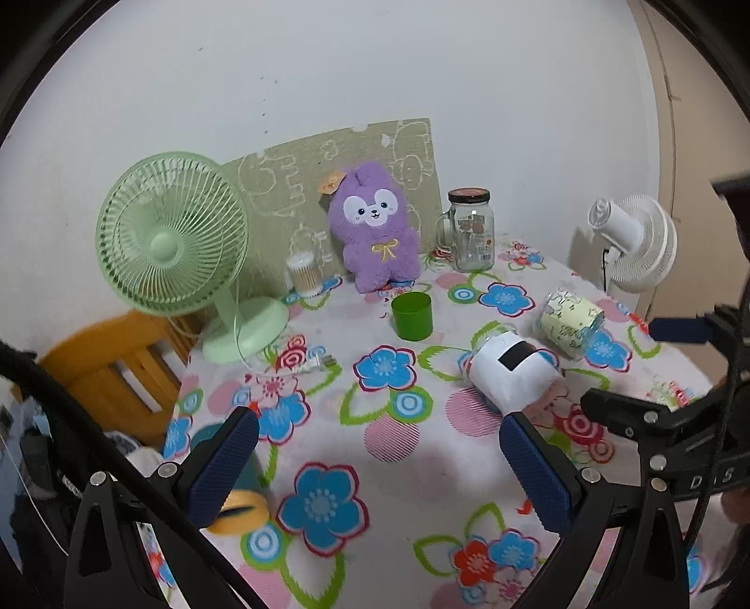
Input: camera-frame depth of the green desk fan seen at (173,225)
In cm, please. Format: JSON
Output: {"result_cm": 24.8}
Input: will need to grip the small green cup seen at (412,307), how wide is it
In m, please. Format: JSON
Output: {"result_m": 0.049}
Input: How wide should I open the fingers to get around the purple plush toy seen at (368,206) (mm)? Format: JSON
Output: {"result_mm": 120}
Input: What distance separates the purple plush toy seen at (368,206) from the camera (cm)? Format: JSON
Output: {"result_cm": 44.1}
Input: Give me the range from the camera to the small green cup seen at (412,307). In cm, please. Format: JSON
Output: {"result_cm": 38.0}
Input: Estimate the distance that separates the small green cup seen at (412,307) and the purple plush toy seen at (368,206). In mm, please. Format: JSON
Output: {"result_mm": 191}
